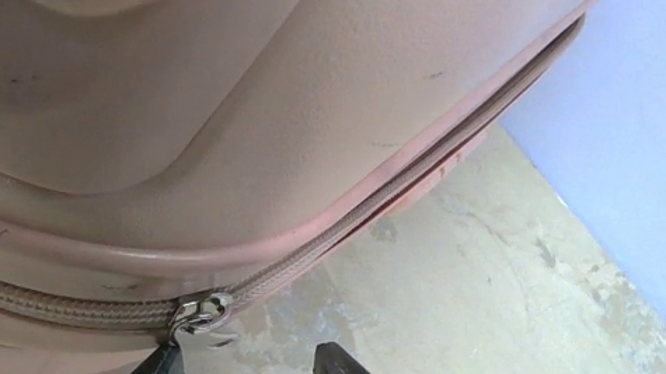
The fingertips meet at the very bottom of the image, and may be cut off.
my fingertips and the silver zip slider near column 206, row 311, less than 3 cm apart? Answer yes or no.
yes
